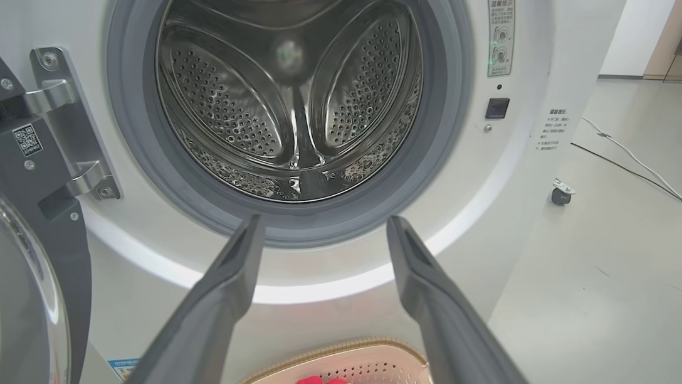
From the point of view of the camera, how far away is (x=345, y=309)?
1.354 feet

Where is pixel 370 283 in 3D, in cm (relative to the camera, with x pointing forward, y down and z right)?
(39.0, 11.7, 3.7)

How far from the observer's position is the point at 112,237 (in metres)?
0.289

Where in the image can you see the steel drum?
(230, 98)

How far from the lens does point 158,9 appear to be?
0.709 ft

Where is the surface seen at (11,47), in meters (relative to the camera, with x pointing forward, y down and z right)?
(0.193, -0.101, -0.229)

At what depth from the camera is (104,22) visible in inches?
8.21

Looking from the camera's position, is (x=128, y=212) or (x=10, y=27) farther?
(x=128, y=212)

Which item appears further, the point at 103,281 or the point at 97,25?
the point at 103,281

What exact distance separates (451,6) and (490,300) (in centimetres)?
39.6

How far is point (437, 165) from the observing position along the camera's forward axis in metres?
0.309

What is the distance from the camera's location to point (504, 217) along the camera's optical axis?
35.1 centimetres

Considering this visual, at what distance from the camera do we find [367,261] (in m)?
0.374

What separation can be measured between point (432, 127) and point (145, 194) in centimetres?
27.7

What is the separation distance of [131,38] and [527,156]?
357 millimetres

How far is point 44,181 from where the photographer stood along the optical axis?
0.206m

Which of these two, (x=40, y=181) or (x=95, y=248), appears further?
(x=95, y=248)

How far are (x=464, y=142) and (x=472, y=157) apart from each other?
22 mm
